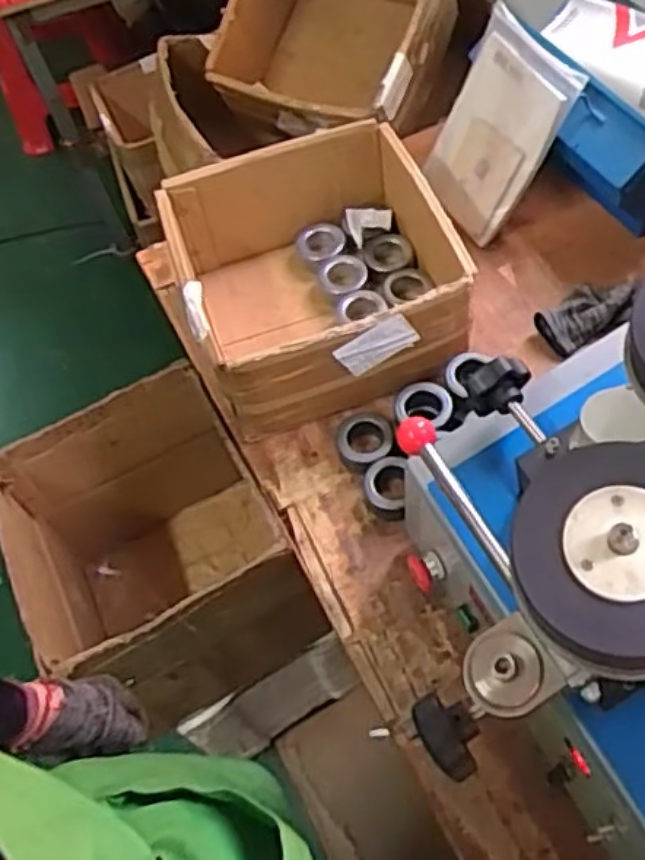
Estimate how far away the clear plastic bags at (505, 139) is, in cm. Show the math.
Edges: (499, 1), (478, 246)
Actual size ~ 35.1 cm
Apparent size = sqrt((499 - 478)**2 + (246 - 1)**2) = 246 px
Focal length ~ 820 px
Distance from the camera = focal length * actual size / apparent size = 820 * 35.1 / 246 = 117.0 cm
